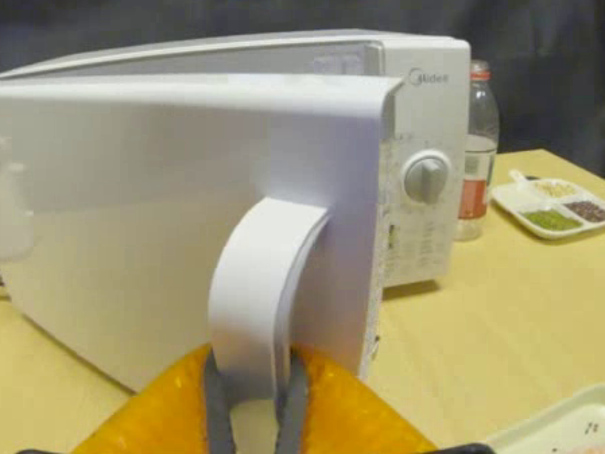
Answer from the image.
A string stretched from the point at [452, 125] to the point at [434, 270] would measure 17.0 centimetres.
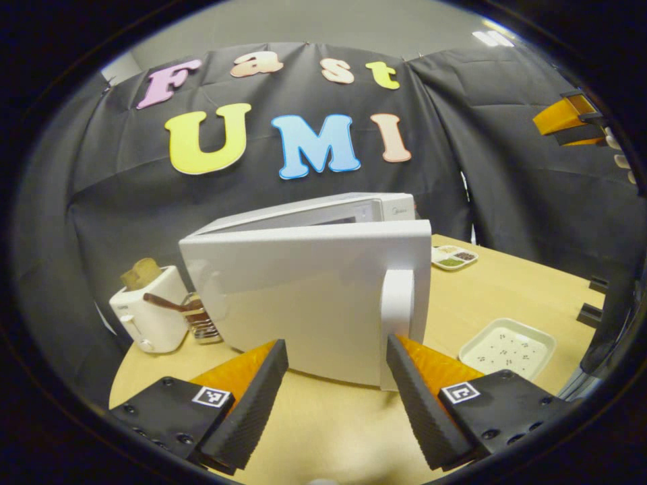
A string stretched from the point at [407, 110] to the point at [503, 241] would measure 96.7 centimetres.
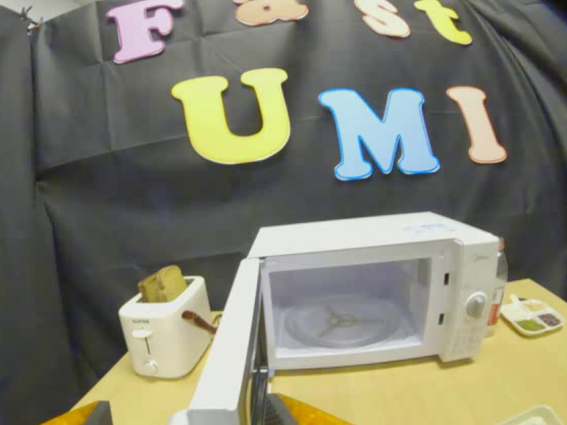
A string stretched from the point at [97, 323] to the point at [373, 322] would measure 87.2 centimetres.
